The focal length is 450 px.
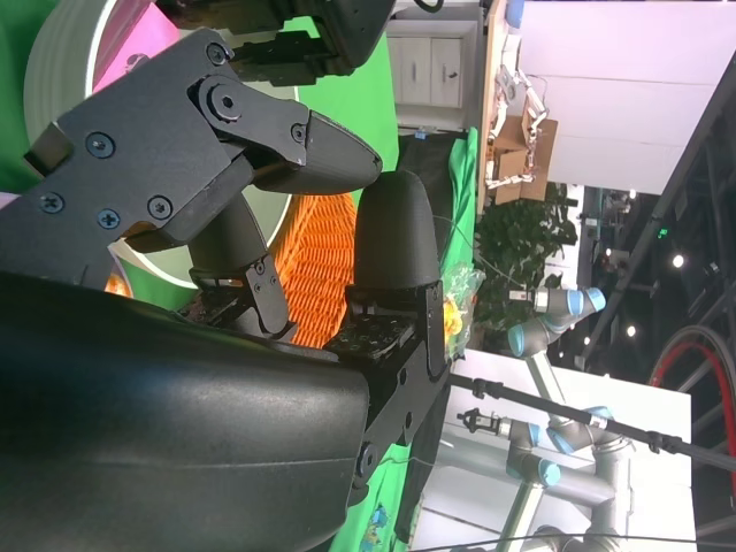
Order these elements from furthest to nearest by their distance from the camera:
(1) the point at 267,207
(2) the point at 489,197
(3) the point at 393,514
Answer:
(2) the point at 489,197 → (3) the point at 393,514 → (1) the point at 267,207

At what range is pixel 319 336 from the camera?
54.7 cm

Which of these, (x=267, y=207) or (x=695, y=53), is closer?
(x=267, y=207)

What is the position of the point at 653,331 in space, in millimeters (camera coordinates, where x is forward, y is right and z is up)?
(5926, 3741, -764)

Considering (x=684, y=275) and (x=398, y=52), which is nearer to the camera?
(x=398, y=52)

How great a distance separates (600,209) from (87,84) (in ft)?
22.264

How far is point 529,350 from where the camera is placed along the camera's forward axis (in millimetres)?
1700

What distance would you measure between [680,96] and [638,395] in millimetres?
1535

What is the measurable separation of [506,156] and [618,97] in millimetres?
686

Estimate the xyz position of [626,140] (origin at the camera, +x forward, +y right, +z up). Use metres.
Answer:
(2.536, 1.443, 0.765)

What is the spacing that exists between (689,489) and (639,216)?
16.924 feet

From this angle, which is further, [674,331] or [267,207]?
[674,331]

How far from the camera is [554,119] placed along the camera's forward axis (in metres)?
2.419

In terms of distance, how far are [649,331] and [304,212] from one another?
672.1 centimetres

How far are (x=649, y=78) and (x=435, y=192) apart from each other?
67.85 inches

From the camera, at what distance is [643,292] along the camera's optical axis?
603.0 cm

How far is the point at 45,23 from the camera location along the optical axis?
23.8 centimetres

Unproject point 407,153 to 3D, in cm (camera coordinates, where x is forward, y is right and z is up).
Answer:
(135.9, 10.3, 36.7)

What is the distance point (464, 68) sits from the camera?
7.178ft

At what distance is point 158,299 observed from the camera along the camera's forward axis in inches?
14.95

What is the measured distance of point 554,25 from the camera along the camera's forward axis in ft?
7.165

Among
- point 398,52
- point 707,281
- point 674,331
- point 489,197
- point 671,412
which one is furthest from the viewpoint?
point 674,331

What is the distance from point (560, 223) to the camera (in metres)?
4.812
